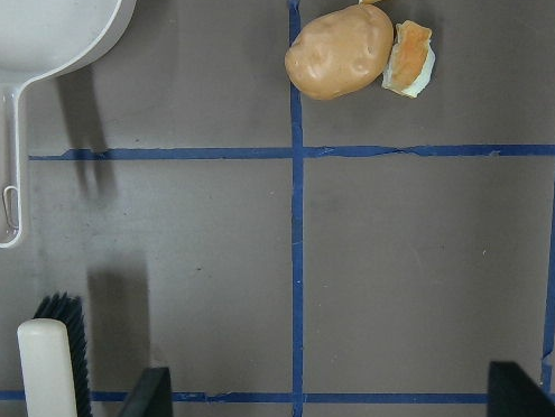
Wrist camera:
If I'm looking through this camera, how far away is the spot at pixel (553, 271)?
Options: 103.5 cm | 48.2 cm | 22.5 cm | 222.0 cm
Answer: 48.2 cm
Between the spot at pixel (77, 62) and the spot at pixel (298, 28), how far is it?
Options: 18.8 cm | 13.0 cm
Answer: 18.8 cm
does the spot at pixel (71, 409) sit further than 70 cm away from the lens
Options: Yes | No
Answer: No
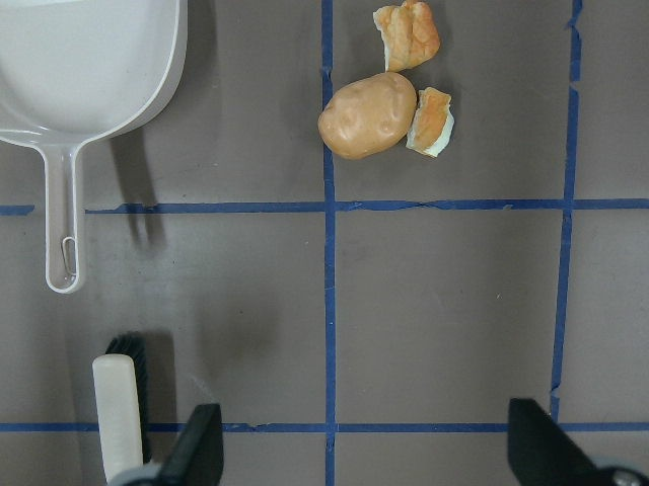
If I'm looking through this camera, how far away is the spot at pixel (56, 165)?
Options: 72.9 cm | 40.5 cm
Answer: 40.5 cm
Between the spot at pixel (178, 288) and the spot at pixel (126, 219), how far is it?
Options: 8.8 cm | 17.7 cm | 71.7 cm | 35.7 cm
Answer: 8.8 cm
does the spot at pixel (246, 178) sit further than 80 cm away from the lens
Options: No | Yes
Answer: No
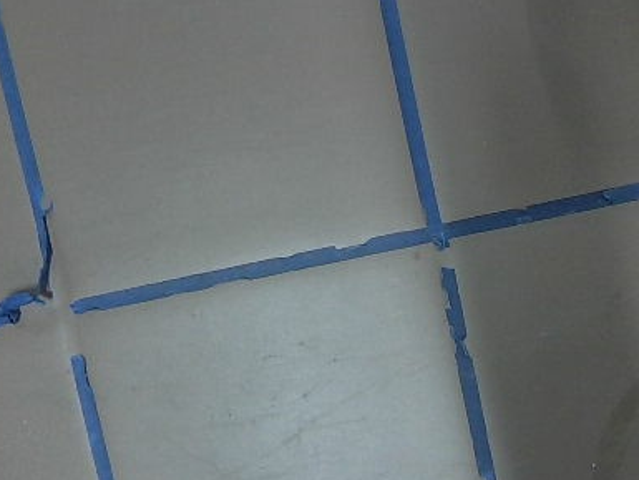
If I'm looking through this camera, how far away is the spot at pixel (380, 286)?
Options: 47.2 cm | 28.2 cm
Answer: 47.2 cm
Between the spot at pixel (380, 286) and the spot at pixel (24, 53), how far is it?
Options: 10.8 cm | 26.3 cm | 41.0 cm | 16.8 cm
Answer: 26.3 cm
does the spot at pixel (581, 474) sit further than 30 cm away from the lens
Options: Yes | No
Answer: Yes
